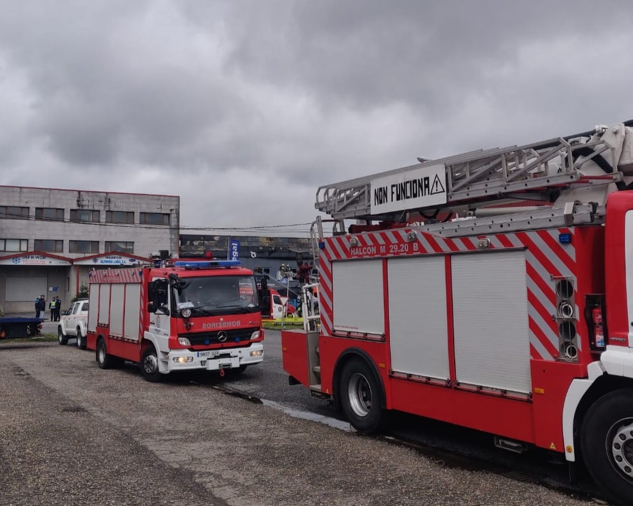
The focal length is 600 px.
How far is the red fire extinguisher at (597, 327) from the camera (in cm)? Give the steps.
Edges: (596, 306), (600, 348)
True size ~ 36.1 cm
Size in pixels = sqrt((600 - 596)**2 + (348 - 306)**2) = 42 px
Distance = focal length * true size / size in pixels = 600 * 36.1 / 42 = 515.7 cm
